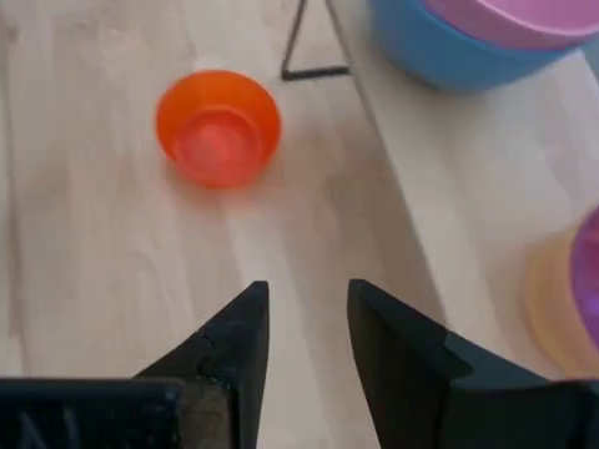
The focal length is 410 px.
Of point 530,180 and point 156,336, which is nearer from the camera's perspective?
point 530,180

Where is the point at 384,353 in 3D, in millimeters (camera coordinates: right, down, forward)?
(17, 25, 81)

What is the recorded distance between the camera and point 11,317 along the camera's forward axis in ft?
1.026

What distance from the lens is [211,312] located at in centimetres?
35.2

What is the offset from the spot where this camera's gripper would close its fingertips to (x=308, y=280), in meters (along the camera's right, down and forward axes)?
(0.006, 0.033, 0.271)

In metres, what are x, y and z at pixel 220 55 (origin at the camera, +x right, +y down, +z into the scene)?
(-0.087, -0.184, 0.435)

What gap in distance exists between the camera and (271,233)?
0.386 meters

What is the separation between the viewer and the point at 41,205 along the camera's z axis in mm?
345

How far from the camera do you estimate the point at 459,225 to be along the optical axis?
0.857ft

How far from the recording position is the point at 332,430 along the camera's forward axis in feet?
1.130

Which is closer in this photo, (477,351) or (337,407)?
(477,351)

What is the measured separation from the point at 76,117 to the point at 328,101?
0.259m

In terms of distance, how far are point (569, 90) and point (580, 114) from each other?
0.83 inches

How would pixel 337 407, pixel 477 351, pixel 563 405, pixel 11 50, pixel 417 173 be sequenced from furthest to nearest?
pixel 11 50
pixel 337 407
pixel 417 173
pixel 477 351
pixel 563 405

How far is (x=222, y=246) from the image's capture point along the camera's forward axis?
372mm

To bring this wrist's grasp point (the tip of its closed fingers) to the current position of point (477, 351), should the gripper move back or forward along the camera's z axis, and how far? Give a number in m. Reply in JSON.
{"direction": "back", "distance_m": 0.040}

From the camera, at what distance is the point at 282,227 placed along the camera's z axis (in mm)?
391

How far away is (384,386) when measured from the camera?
0.268 feet

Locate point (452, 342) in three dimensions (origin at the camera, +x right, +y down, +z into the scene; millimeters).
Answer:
(26, 21, 72)

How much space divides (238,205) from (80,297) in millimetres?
161

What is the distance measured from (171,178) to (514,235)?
286 mm

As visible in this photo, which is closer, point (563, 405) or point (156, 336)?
point (563, 405)

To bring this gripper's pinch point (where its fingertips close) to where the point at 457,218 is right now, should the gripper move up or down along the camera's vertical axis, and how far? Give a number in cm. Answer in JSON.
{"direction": "up", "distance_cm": 2.2}

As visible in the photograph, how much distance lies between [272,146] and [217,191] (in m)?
0.068

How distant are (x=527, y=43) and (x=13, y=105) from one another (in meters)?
0.420

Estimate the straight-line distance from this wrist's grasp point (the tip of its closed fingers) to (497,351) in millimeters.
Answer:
180

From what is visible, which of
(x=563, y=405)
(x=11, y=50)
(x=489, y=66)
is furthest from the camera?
(x=11, y=50)
